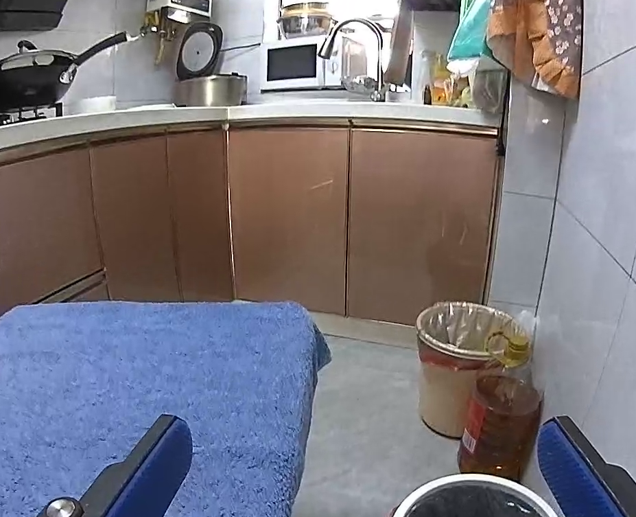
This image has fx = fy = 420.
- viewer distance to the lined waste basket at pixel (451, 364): 88.7 centimeters
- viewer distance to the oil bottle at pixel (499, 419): 74.7 centimeters
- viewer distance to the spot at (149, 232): 112.5 centimeters
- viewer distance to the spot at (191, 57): 173.3 centimeters
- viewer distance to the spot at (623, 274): 42.7 centimeters
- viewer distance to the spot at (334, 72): 169.4 centimeters
